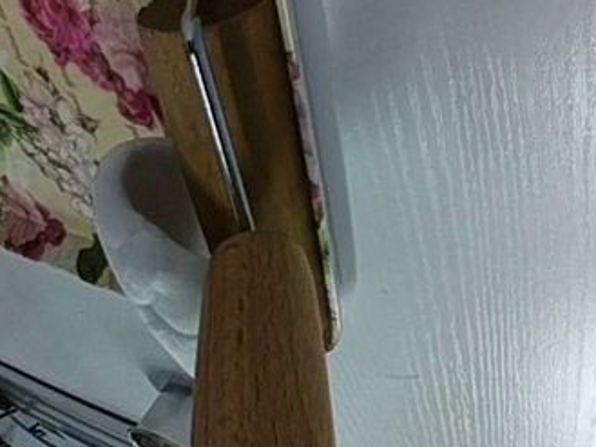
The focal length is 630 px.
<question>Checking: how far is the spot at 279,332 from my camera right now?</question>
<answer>That's 10.8 centimetres.</answer>
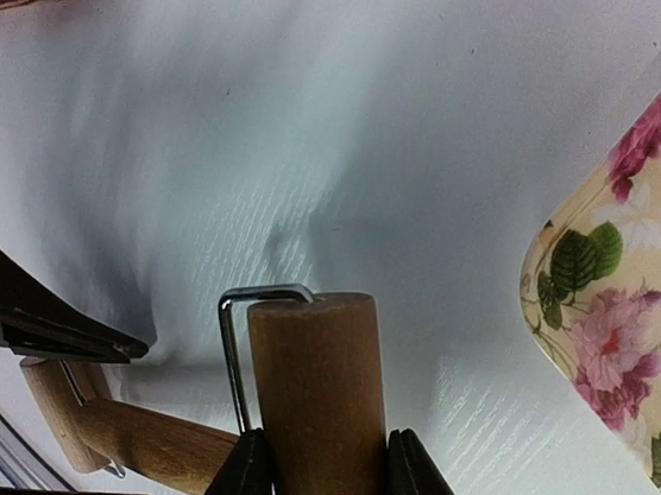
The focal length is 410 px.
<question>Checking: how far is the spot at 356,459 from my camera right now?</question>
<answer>That's 8.0 centimetres.</answer>
